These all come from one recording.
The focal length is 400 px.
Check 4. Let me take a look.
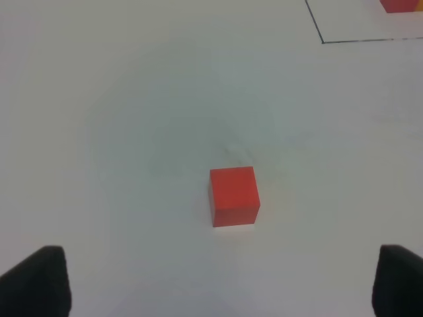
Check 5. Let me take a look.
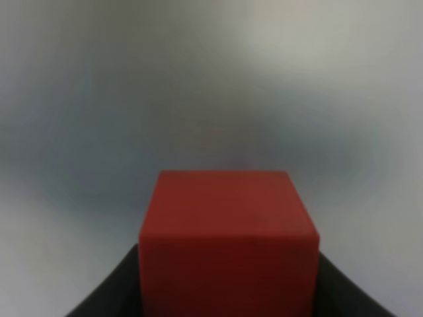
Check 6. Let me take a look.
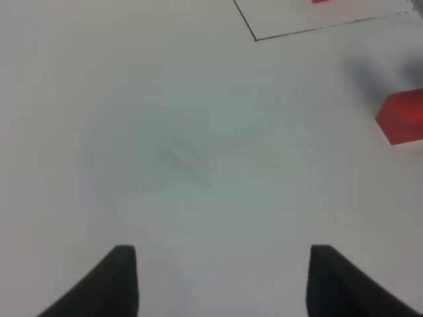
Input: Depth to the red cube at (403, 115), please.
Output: 41.2 centimetres, roughly.
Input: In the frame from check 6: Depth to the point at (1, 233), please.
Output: Around 36.7 centimetres.
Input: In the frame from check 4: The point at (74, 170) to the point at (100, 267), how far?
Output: It comes to 10.6 centimetres.
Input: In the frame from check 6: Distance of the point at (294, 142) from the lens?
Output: I'd say 43.9 centimetres.
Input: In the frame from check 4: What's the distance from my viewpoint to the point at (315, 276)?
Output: Its depth is about 35.1 centimetres.
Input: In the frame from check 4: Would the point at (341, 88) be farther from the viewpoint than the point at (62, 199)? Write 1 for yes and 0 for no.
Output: 1
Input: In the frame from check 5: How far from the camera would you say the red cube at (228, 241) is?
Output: 9.2 centimetres from the camera.
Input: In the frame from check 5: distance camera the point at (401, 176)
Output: It's 17.0 centimetres away.
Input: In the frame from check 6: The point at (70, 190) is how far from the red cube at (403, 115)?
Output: Around 34.2 centimetres.
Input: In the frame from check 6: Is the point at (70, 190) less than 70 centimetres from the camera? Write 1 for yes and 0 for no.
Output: 1
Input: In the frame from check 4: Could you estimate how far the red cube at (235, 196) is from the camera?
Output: Somewhere near 34.5 centimetres.
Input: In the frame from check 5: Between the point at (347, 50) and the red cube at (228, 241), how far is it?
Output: About 9.5 centimetres, straight-line.
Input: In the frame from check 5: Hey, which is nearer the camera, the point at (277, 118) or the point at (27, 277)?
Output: The point at (277, 118).
